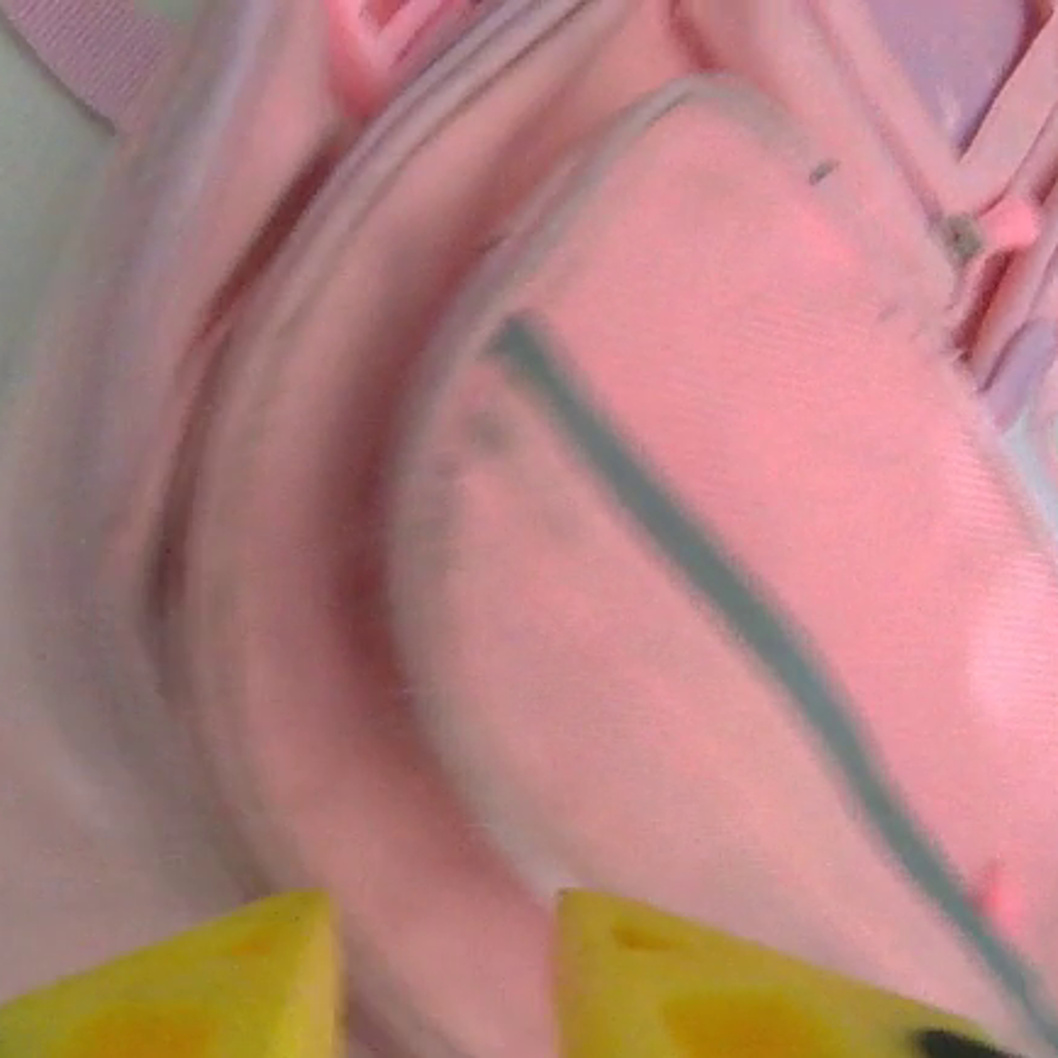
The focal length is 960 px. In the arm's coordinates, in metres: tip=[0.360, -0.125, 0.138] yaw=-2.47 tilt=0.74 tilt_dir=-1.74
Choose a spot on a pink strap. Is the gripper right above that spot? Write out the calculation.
Pink strap: pixel (103, 47)
Going straight down, the gripper lands at: (113, 758)
Offset right in the image ≈ -0.003 m
Offset up in the image ≈ 0.139 m
Image right, in the arm's axes = (cos(yaw), sin(yaw)) = (cos(-2.47), sin(-2.47)) = (-0.783, -0.622)
Image up, in the arm's axes = (-sin(yaw), cos(yaw)) = (0.622, -0.783)
Move = offset right * image right + offset up * image up = -0.003 * (-0.783, -0.622) + 0.139 * (0.622, -0.783) = (0.089, -0.107) m
Goal = tip + move = (0.360, -0.125) + (0.089, -0.107) = (0.449, -0.232) m
Distance to move = sqrt(0.089^2 + (-0.107)^2) = 0.139 m
Lined up (within 0.02 m)? 0.139 >= 0.02, so no
